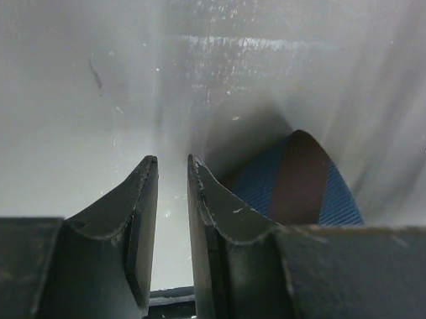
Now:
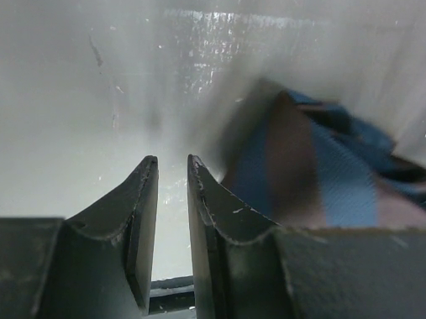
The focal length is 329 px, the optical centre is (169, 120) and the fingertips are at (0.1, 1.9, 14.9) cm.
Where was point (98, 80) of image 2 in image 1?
[98, 101]
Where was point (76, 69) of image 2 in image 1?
[76, 90]
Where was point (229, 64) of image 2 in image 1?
[225, 84]
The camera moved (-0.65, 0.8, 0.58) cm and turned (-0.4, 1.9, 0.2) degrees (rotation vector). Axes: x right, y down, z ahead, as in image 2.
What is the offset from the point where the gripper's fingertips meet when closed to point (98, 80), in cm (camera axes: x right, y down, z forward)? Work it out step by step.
In image 1: (98, 101)
Lens distortion: small
With the camera's turn undone = (98, 101) rotated by (0.4, -1.9, -0.2) degrees = (86, 99)
Shift in y = 99 - 80 = 19 px
Pixels from centre = 99 - 120 = -21 px
Depth = (focal length * move down - pixels from centre * move ahead) / shift = (329 * 0.8 - (-21) * 0.58) / 19 = (263.2 - (-12.18)) / 19 = 275.38 / 19 = 14.5 cm
Right of the camera = (x - centre x) * depth / focal length = (98 - 169) * 14.5 / 329 = -3.1 cm
Down from the camera = (y - centre y) * depth / focal length = (80 - 120) * 14.5 / 329 = -1.8 cm
Offset = (right, down, depth) - fingertips = (-3.1, -1.8, 14.5) - (0.1, 1.9, 14.9) = (-3.2, -3.7, -0.4) cm
Is that point where the fingertips would close? no
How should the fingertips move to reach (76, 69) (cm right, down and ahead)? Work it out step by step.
In image 1: (76, 90)
Lens distortion: small
With the camera's turn undone = (76, 90) rotated by (0.4, -1.9, -0.2) degrees = (64, 88)
Shift in y = 88 - 69 = 19 px
Pixels from centre = 88 - 120 = -32 px
Depth = (focal length * move down - pixels from centre * move ahead) / shift = (329 * 0.8 - (-32) * 0.58) / 19 = (263.2 - (-18.56)) / 19 = 281.76 / 19 = 14.8 cm
Right of the camera = (x - centre x) * depth / focal length = (76 - 169) * 14.8 / 329 = -4.2 cm
Down from the camera = (y - centre y) * depth / focal length = (69 - 120) * 14.8 / 329 = -2.3 cm
Offset = (right, down, depth) - fingertips = (-4.2, -2.3, 14.8) - (0.1, 1.9, 14.9) = (-4.3, -4.2, -0.1) cm
Is that point where the fingertips would close? no
